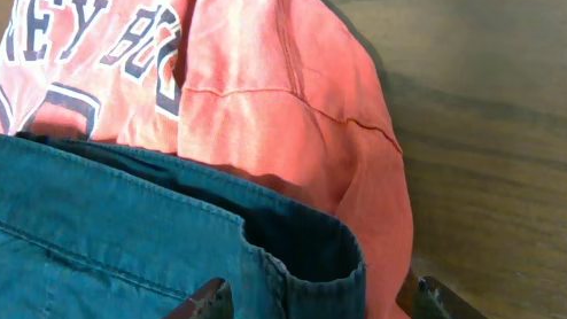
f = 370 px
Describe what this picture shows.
A dark teal-blue piece of fabric with visible stitching lies next to a coral-pink garment with printed lettering on a brown wooden surface, with dark gripper tips at the bottom edge.

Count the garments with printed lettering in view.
There is one garment with printed lettering.

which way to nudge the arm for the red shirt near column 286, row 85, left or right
Left.

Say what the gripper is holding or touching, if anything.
The gripper's dark tips are at the dark blue fabric, and it looks to be touching it.

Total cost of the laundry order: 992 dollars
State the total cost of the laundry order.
The laundry order costs 992 dollars in total.

